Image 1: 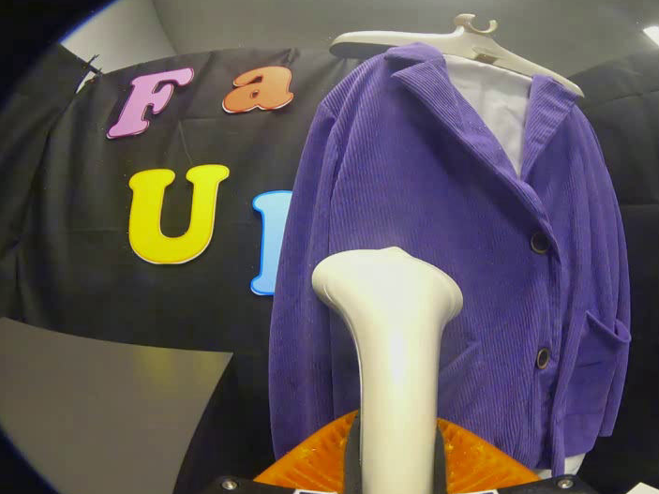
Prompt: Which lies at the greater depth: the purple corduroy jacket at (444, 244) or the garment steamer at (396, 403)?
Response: purple corduroy jacket

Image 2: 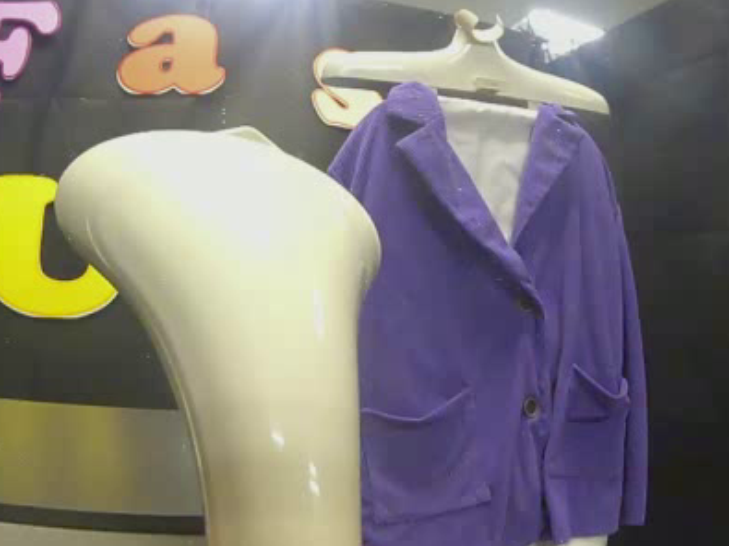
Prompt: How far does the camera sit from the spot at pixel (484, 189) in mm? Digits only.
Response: 660

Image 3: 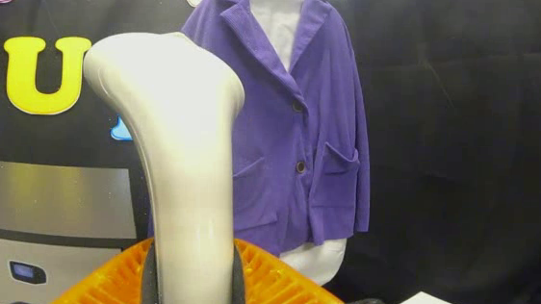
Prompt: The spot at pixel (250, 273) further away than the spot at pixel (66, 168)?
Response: No

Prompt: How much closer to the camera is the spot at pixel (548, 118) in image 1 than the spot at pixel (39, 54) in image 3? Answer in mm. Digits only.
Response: 532

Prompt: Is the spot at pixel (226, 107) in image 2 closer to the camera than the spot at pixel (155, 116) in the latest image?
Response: No

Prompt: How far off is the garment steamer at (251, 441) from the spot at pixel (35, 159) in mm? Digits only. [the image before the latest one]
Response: 1102

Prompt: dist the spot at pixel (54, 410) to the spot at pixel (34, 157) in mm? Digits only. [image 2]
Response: 703

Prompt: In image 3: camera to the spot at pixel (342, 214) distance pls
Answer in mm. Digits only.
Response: 617

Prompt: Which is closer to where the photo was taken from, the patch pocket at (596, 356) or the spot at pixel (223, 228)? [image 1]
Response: patch pocket at (596, 356)

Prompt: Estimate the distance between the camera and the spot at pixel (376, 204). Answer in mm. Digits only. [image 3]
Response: 1057

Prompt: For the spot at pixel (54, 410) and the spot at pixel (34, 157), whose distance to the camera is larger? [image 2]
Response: spot at pixel (34, 157)

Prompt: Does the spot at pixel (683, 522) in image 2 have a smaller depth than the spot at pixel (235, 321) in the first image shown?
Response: No

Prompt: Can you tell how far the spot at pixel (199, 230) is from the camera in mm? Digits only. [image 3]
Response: 123

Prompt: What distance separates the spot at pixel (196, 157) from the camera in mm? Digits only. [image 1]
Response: 798

